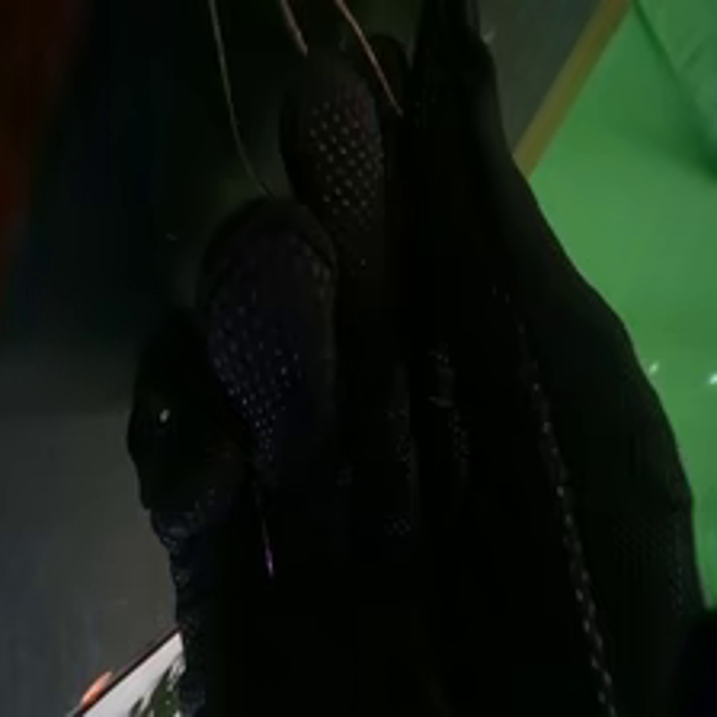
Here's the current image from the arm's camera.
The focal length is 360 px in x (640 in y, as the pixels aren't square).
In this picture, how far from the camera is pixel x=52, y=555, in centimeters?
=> It's 13.0 centimeters away.
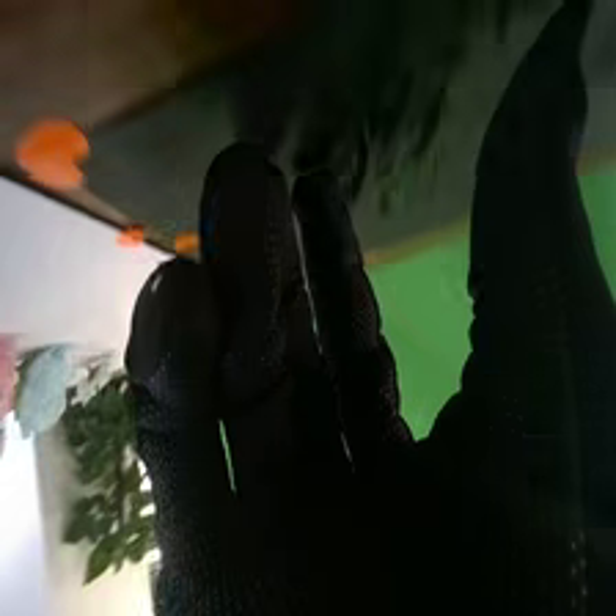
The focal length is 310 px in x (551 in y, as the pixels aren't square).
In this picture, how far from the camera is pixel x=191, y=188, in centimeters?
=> It's 13.6 centimeters away.
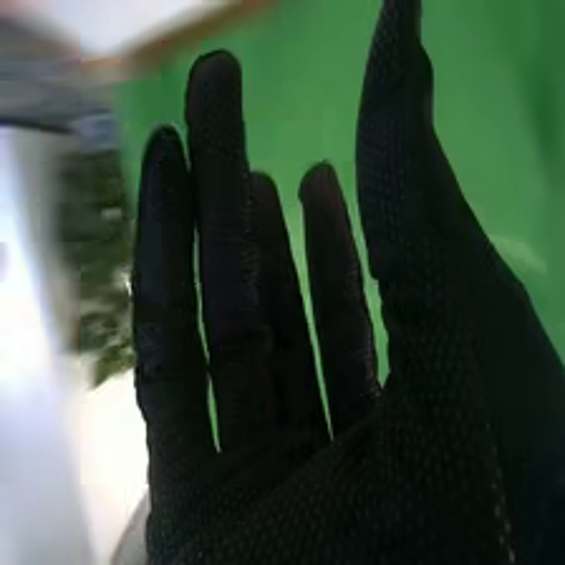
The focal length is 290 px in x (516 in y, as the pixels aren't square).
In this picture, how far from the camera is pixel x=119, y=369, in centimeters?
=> It's 266.5 centimeters away.
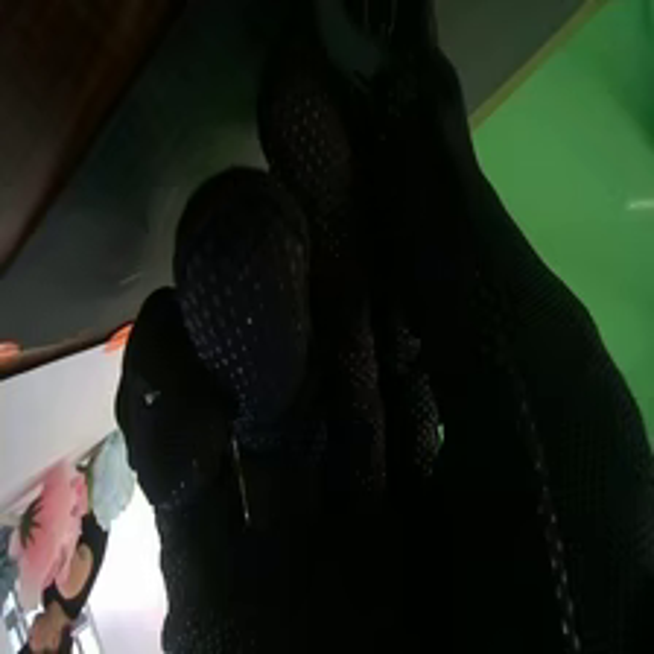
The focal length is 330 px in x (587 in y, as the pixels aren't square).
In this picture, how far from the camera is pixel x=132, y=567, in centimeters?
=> It's 278.2 centimeters away.
